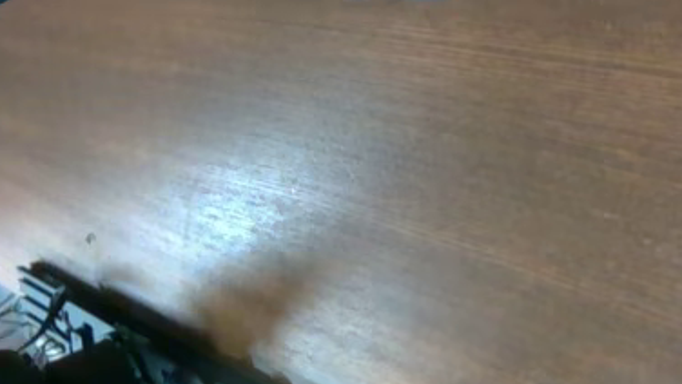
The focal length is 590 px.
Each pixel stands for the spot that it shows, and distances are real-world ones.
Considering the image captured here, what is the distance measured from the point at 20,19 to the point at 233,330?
340 mm

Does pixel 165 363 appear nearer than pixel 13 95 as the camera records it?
Yes

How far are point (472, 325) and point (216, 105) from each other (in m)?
0.22

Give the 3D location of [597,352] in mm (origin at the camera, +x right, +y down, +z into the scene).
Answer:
(125, 78, 275)

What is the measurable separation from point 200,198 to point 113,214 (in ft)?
0.40

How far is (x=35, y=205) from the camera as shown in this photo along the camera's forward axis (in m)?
0.60

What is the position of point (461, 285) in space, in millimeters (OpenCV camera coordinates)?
(66, 51, 316)

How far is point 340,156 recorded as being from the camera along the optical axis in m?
0.35

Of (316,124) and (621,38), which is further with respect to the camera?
(316,124)

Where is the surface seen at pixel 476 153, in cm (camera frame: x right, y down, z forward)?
(6.8, -1.9, 29.5)

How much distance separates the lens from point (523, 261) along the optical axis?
29.0 cm

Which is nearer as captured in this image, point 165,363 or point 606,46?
point 606,46

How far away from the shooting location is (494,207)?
295 millimetres

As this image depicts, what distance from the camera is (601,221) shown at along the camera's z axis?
263 millimetres

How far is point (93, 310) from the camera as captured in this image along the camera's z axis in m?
0.53

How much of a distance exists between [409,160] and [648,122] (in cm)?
12.1

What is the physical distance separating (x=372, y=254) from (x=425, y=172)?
0.06 meters

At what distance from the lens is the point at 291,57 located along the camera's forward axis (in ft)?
1.17

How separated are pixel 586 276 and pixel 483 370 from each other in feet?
0.27

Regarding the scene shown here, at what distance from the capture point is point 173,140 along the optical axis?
443 millimetres

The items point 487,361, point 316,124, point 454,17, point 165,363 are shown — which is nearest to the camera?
point 454,17

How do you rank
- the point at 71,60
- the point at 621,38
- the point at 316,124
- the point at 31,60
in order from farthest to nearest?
the point at 31,60 > the point at 71,60 > the point at 316,124 > the point at 621,38

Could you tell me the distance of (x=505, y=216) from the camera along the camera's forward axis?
292 mm
